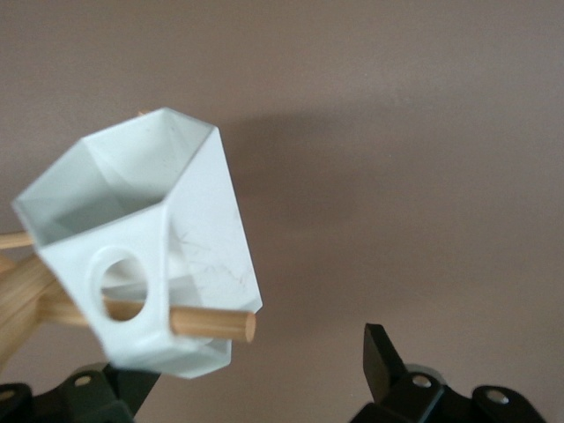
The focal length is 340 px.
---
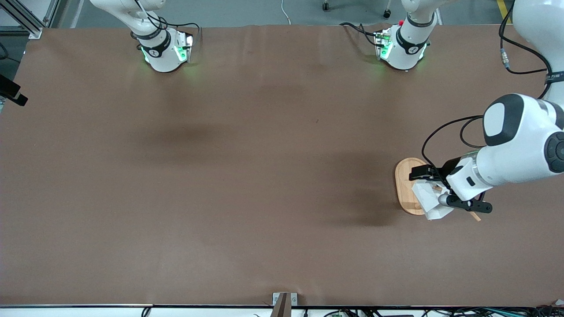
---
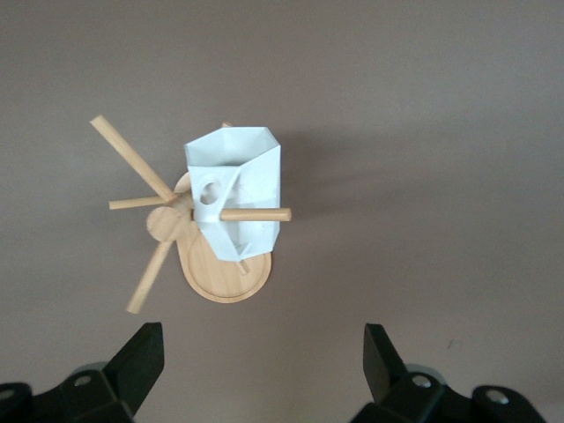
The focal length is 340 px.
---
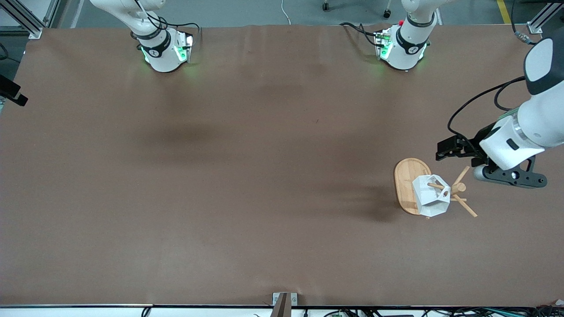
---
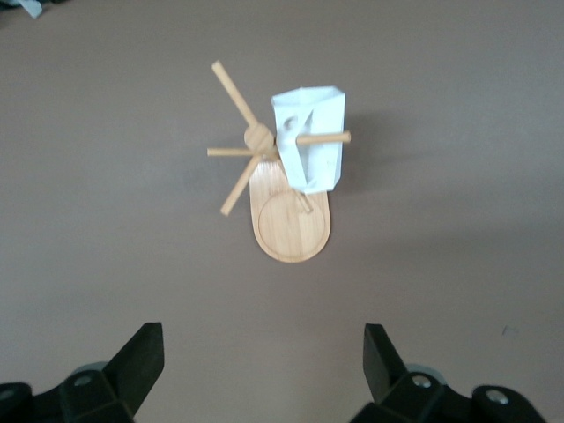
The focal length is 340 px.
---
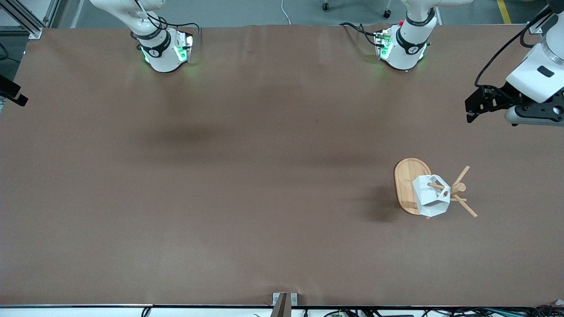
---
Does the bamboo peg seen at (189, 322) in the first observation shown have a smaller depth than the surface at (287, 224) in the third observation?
Yep
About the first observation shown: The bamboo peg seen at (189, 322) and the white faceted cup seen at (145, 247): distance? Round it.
3 centimeters
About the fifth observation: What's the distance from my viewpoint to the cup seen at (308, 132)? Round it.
34 centimeters
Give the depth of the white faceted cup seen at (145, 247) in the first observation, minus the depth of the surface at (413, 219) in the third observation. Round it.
-44 centimeters
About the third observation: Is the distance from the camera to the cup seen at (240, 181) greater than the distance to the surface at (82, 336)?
Nope
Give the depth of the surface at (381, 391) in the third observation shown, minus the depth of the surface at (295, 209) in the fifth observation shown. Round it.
-48 centimeters
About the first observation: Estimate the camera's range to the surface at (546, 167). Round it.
47 centimeters
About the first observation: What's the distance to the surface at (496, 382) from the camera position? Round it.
55 centimeters
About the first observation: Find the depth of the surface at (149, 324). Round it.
12 centimeters
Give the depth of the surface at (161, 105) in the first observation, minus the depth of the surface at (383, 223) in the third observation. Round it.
-21 centimeters
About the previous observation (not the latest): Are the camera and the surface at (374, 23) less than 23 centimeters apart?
Nope
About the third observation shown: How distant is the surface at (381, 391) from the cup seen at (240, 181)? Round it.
18 centimeters
